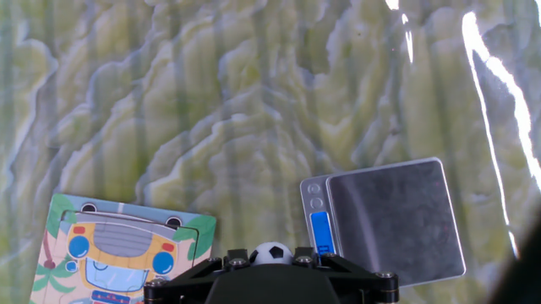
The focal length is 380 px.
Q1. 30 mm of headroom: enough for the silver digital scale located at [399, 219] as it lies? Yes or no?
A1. Yes

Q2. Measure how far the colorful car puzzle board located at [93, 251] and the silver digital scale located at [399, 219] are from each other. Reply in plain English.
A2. Straight-line distance, the colorful car puzzle board located at [93, 251] to the silver digital scale located at [399, 219]: 264 mm.

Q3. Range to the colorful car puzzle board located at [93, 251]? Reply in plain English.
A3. The camera's distance to the colorful car puzzle board located at [93, 251] comes out to 331 mm.

